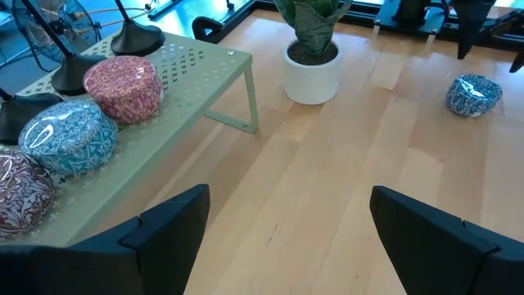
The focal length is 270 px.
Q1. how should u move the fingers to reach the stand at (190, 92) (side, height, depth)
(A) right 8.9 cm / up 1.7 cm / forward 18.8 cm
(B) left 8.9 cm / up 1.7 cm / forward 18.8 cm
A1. B

